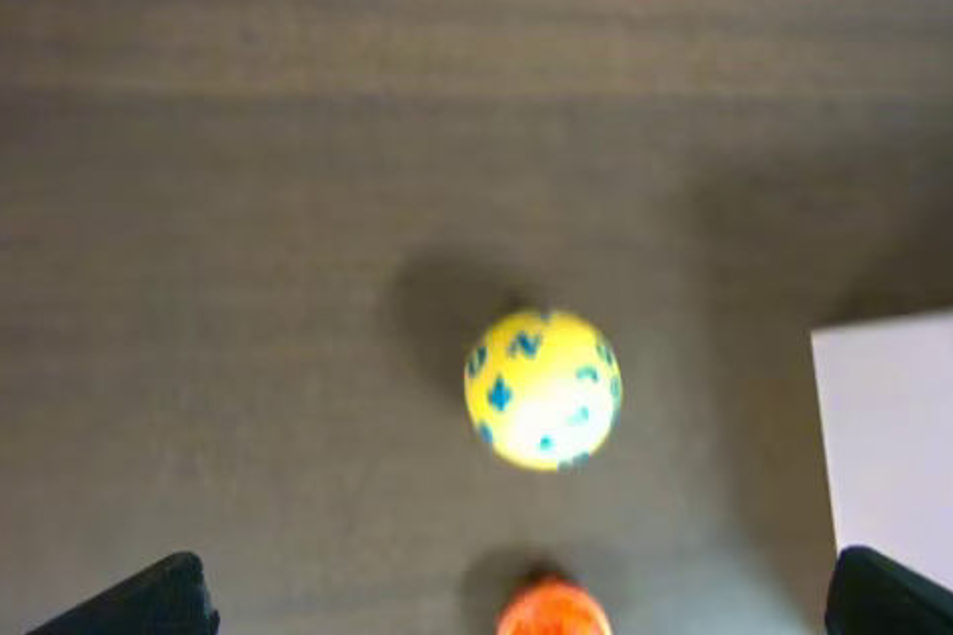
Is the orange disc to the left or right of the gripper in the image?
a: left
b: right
b

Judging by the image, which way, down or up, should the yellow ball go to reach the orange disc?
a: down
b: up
a

